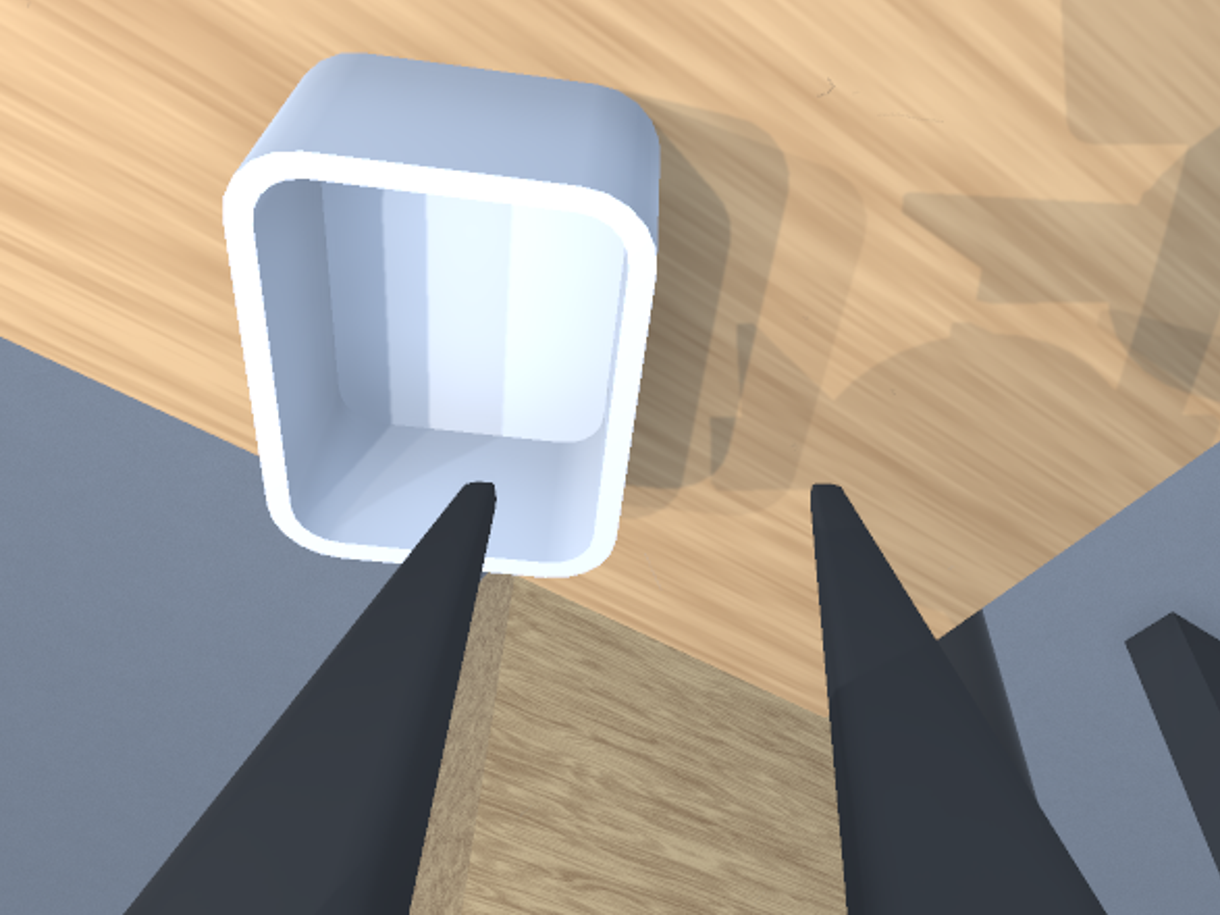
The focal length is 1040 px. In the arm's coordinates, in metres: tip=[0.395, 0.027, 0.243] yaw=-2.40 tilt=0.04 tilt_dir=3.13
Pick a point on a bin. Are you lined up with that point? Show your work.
Bin: at (445, 306)
Where the gripper would land: (662, 112)
Gap right in the picture ≈ -0.067 m
Gap up in the picture ≈ -0.058 m
Picture right, in the arm's axes = (cos(yaw), sin(yaw)) = (cos(-2.40), sin(-2.40)) = (-0.737, -0.675)
Picture up, in the arm's axes = (-sin(yaw), cos(yaw)) = (0.675, -0.737)
Move = gap right · picture right + gap up · picture up = -0.067 · (-0.737, -0.675) + (-0.058) · (0.675, -0.737) = (0.010, 0.088) m
Target = tip + move = (0.395, 0.027) + (0.010, 0.088) = (0.405, 0.115) m
Length of the move = √(0.010² + 0.088²) = 0.089 m
Lined up (within 0.02 m)? 0.089 ≥ 0.02, so no
